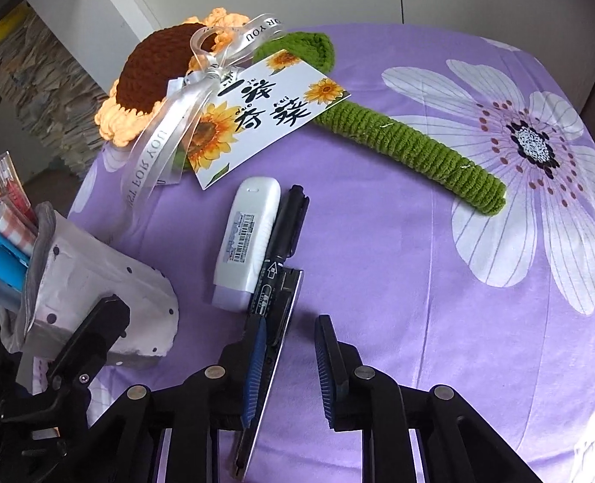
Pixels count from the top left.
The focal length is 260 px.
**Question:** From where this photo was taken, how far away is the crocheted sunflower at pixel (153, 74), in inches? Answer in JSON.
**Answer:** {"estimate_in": 7.2}

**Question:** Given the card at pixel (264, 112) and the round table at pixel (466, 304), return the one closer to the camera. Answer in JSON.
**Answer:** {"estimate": "round table"}

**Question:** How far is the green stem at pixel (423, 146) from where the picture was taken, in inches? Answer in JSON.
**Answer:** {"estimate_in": 5.0}

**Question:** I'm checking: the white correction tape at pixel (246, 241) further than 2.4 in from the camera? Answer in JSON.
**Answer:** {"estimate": true}

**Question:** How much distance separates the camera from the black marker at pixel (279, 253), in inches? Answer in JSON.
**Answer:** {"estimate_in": 5.3}

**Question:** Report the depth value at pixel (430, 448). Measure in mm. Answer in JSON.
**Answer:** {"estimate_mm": 48}

